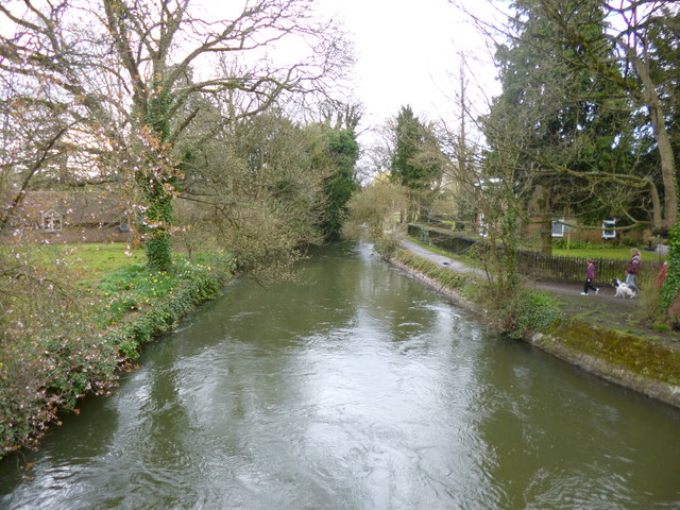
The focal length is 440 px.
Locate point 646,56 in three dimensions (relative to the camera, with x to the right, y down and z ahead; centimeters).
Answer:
(760, -492, 1080)

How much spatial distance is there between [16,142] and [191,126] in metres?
14.1

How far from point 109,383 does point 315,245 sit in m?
28.9

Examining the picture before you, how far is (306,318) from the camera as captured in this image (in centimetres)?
1591

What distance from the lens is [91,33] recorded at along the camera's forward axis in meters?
7.48

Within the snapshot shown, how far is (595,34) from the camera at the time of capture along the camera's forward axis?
12898 mm

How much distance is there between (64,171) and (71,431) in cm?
499

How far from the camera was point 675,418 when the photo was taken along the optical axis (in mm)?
8922

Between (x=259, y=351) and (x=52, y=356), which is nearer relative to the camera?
(x=52, y=356)

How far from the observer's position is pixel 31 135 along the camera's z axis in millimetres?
5152

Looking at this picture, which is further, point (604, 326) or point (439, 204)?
point (439, 204)

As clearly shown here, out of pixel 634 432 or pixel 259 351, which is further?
pixel 259 351

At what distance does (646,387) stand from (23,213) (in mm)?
12231

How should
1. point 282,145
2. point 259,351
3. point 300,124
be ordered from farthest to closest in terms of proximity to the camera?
point 300,124
point 282,145
point 259,351

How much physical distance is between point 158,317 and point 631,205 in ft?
62.5

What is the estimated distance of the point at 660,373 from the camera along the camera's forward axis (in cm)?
983

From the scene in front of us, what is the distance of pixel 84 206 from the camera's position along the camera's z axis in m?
7.12

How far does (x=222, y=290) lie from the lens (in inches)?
787

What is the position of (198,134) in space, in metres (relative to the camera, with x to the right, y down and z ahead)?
(-5.84, -4.97, 17.92)

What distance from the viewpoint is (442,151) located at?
593 inches

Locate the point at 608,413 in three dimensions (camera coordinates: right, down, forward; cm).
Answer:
(568, 336, 922)

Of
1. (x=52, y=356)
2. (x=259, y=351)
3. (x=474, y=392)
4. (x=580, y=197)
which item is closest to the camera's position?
(x=52, y=356)

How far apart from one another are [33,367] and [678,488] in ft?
33.4
